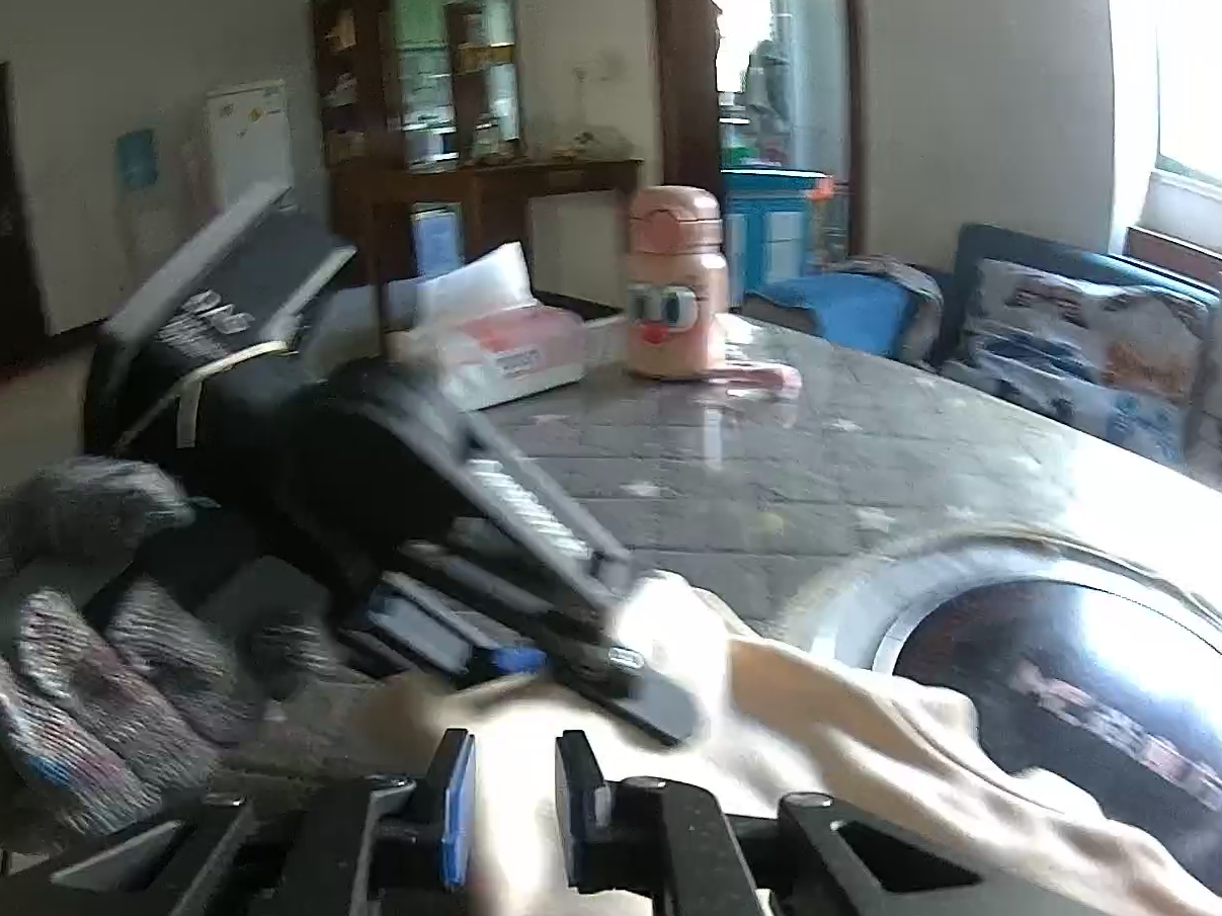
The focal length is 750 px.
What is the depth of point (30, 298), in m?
3.79
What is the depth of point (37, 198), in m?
3.57
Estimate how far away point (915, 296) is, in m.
1.48
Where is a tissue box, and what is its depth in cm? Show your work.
Pixel: (505, 346)
Edges: (441, 276), (540, 392)
Size in pixels = √((540 - 441)² + (392 - 276)²) = 153 px
True size ≈ 11.3 cm
Distance = focal length · true size / size in pixels = 750 · 11.3 / 153 = 55.4 cm
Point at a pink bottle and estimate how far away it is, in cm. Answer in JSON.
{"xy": [674, 296], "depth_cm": 52.8}
